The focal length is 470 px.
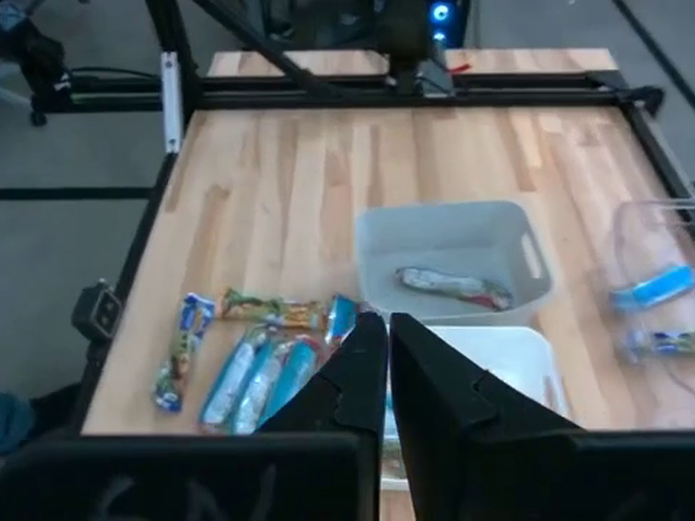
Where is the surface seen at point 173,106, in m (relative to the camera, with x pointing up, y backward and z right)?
(0.241, -0.735, -0.272)

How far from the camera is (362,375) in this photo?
0.074 metres

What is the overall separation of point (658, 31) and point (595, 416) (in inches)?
115.86

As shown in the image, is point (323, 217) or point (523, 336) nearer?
point (523, 336)

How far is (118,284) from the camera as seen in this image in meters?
0.589

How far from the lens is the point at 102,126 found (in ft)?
7.030

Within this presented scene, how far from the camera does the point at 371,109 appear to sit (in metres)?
0.799

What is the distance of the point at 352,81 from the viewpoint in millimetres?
820

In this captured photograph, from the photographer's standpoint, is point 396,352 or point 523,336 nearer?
point 396,352

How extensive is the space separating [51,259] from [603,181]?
1744 mm

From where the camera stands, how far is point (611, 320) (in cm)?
54.1

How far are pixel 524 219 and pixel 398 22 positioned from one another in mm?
372

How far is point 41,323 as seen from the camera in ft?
4.990

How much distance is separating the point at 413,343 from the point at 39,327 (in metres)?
1.749

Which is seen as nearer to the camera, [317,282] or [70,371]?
[317,282]

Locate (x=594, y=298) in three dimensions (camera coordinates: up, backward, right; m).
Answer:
(-0.046, -0.560, 0.296)

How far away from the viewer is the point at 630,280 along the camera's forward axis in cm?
57.6
